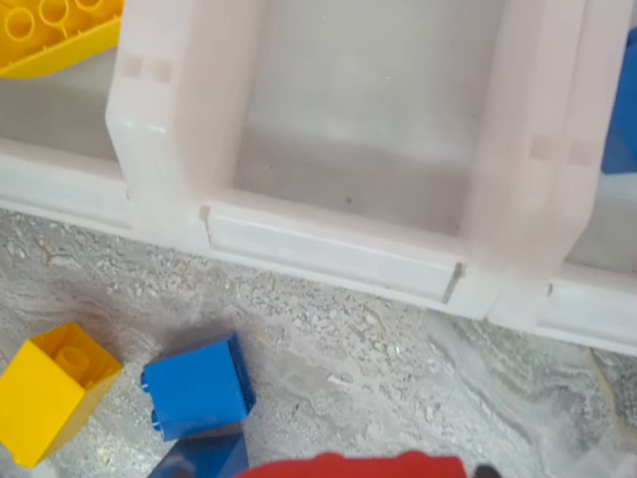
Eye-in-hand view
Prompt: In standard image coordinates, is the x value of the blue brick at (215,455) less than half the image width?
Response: yes

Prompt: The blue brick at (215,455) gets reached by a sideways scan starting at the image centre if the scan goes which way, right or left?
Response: left

